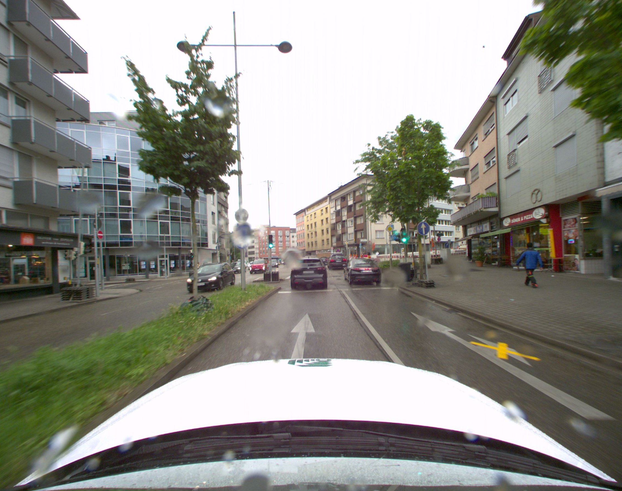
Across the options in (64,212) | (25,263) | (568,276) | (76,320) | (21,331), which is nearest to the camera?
(21,331)

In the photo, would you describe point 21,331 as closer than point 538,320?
No

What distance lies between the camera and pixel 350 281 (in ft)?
48.7

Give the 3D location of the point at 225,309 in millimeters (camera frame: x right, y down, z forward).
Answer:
(-2124, 1574, 6527)

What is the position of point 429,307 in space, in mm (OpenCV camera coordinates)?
(3604, 1866, 8140)

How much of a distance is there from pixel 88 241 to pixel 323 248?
61.5 metres

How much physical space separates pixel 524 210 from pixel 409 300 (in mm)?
13586

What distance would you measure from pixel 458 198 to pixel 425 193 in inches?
804

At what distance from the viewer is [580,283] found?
9959 millimetres

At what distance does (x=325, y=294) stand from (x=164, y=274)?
24106 mm

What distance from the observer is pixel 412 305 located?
27.2 feet

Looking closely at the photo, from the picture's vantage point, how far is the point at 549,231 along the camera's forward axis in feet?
48.4

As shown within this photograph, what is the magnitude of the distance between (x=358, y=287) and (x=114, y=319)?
10.3 meters

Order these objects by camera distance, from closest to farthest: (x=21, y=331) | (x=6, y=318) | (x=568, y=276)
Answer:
1. (x=21, y=331)
2. (x=6, y=318)
3. (x=568, y=276)

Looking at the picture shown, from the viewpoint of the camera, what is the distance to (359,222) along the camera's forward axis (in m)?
56.3

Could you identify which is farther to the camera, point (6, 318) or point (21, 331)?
point (6, 318)

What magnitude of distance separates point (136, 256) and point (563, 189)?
36.0 metres

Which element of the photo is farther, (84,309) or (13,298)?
(13,298)

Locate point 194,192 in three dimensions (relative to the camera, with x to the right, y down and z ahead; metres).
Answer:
(-2.84, -1.27, 6.49)

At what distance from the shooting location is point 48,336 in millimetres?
5907

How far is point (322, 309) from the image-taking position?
7864mm

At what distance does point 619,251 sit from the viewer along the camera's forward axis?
10.5 metres

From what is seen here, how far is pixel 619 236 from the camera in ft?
34.4
